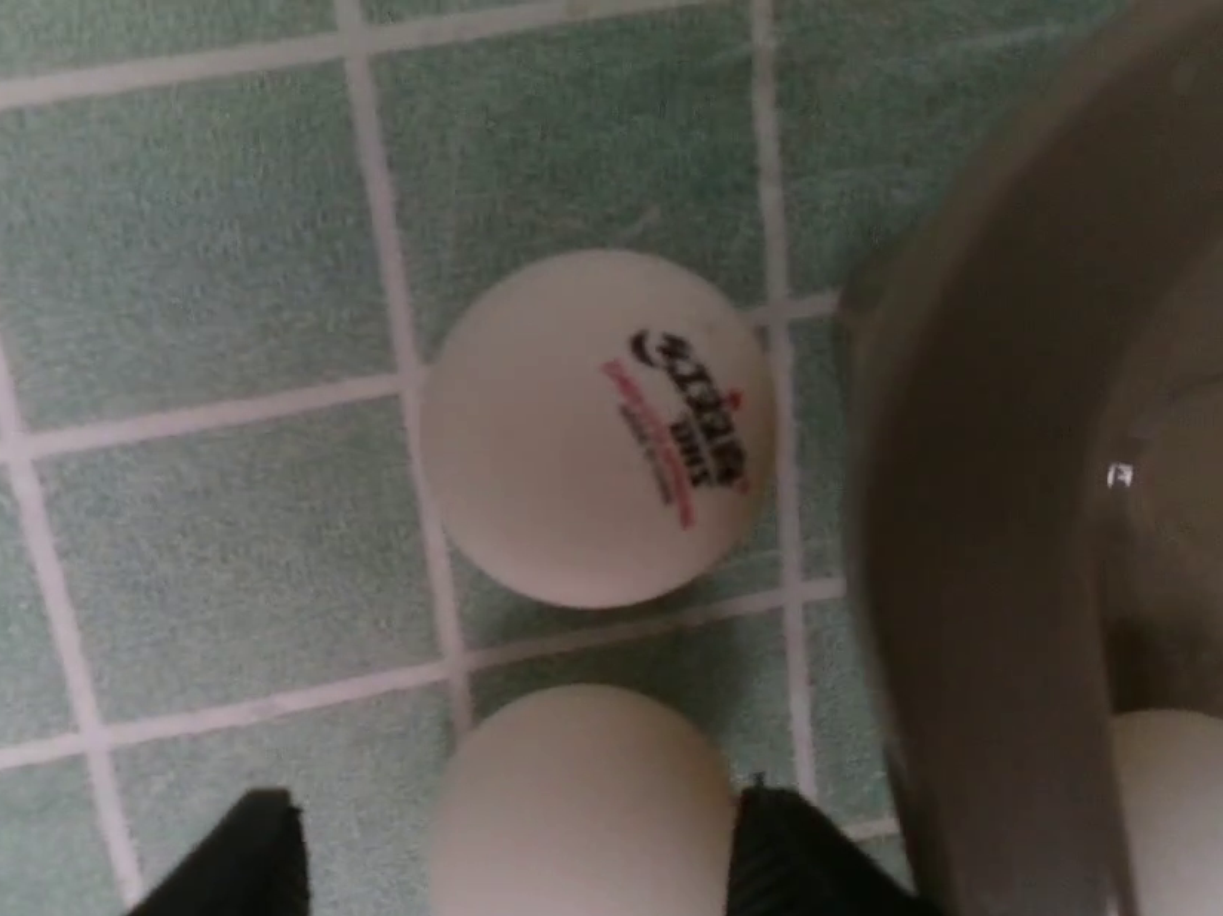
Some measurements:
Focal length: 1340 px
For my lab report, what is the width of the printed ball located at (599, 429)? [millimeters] 37 mm
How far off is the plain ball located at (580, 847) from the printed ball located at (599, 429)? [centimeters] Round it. 5 cm
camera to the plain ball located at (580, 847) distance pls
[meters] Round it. 0.15 m
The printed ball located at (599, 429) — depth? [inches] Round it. 5 in
